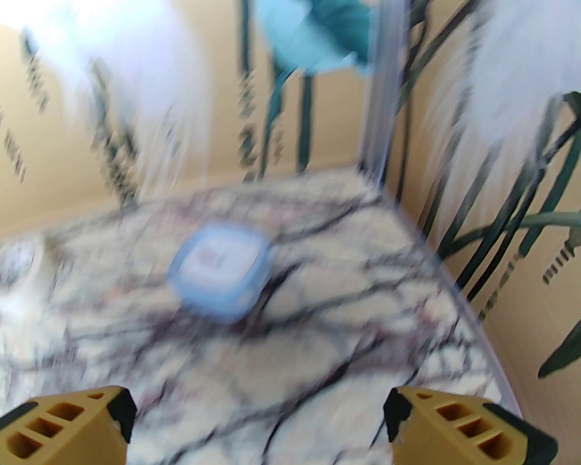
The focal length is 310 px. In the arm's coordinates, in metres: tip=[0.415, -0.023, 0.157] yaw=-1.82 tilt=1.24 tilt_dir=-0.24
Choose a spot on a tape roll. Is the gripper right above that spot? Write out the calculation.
Tape roll: at (17, 301)
Spot straight below the gripper: (271, 433)
Gap right in the picture ≈ -0.296 m
Gap up in the picture ≈ 0.098 m
Picture right, in the arm's axes = (cos(yaw), sin(yaw)) = (cos(-1.82), sin(-1.82)) = (-0.247, -0.969)
Picture up, in the arm's axes = (-sin(yaw), cos(yaw)) = (0.969, -0.247)
Move = gap right * picture right + gap up * picture up = -0.296 * (-0.247, -0.969) + 0.098 * (0.969, -0.247) = (0.168, 0.263) m
Target = tip + move = (0.415, -0.023) + (0.168, 0.263) = (0.583, 0.240) m
Distance to move = sqrt(0.168^2 + 0.263^2) = 0.312 m
Lined up (within 0.02 m)? 0.312 >= 0.02, so no
